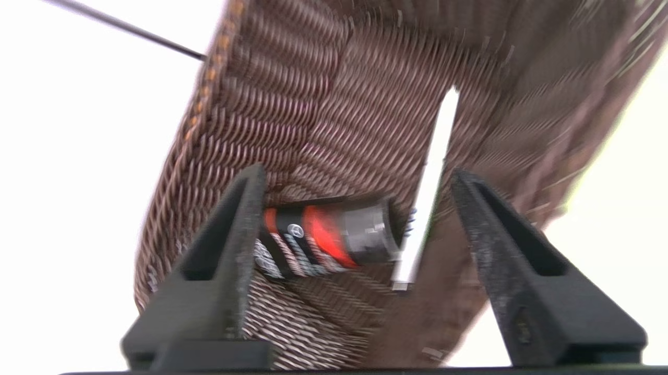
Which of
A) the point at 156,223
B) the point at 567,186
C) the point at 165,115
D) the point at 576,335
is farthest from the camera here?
the point at 156,223

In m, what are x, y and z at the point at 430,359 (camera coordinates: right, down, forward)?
(0.045, 0.079, 0.156)

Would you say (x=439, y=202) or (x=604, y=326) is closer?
(x=604, y=326)

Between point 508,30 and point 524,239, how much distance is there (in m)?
0.142

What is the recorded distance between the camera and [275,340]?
25.3 centimetres

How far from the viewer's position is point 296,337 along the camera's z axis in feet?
0.856

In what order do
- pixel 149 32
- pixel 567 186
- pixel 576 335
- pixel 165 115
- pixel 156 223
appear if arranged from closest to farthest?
pixel 576 335 → pixel 567 186 → pixel 149 32 → pixel 165 115 → pixel 156 223

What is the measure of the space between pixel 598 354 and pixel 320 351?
22.3 centimetres

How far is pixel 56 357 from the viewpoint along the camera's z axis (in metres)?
0.248

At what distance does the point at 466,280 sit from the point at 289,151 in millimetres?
181

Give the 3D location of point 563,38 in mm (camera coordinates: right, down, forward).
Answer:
(108, -72, 157)

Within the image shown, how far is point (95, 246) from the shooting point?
222mm

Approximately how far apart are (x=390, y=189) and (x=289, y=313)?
13.1 centimetres

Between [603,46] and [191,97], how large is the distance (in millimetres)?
212

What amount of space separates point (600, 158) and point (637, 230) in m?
0.046

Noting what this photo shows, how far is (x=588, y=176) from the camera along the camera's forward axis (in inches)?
8.14

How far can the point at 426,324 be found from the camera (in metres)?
0.170

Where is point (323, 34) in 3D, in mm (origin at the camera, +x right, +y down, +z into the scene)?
(-8, -117, 251)

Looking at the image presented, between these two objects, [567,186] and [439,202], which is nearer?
[567,186]

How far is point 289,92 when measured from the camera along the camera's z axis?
0.256 metres

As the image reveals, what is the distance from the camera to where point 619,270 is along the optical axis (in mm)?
200

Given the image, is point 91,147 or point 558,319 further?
point 91,147

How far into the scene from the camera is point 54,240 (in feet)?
0.649
